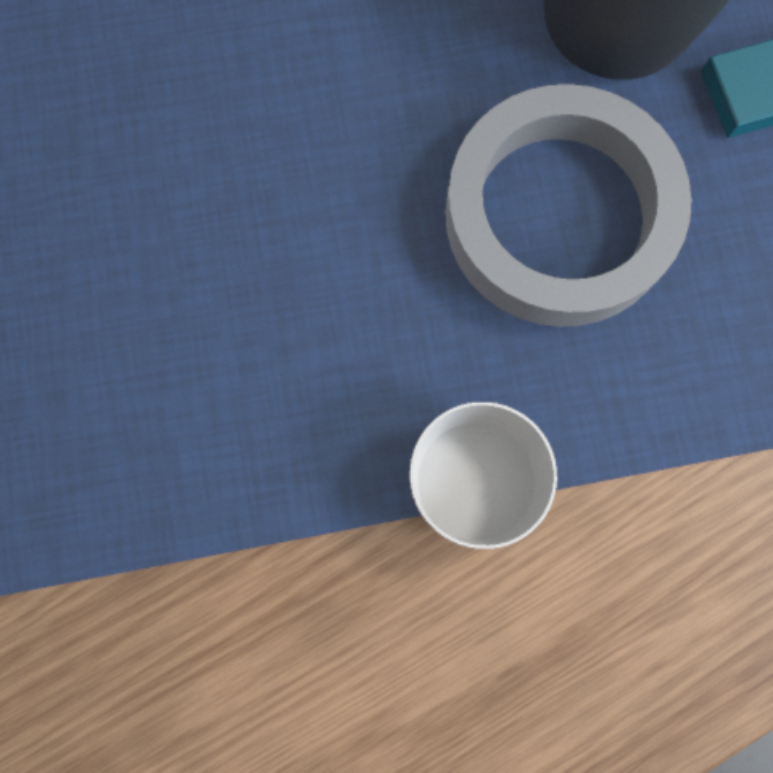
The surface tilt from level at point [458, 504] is 0 deg.
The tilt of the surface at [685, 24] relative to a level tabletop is 86 deg.
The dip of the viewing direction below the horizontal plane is 79 deg.
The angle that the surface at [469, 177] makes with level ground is 0 deg.
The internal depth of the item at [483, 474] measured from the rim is 3.0 cm.
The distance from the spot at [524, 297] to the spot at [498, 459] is 7.0 cm.
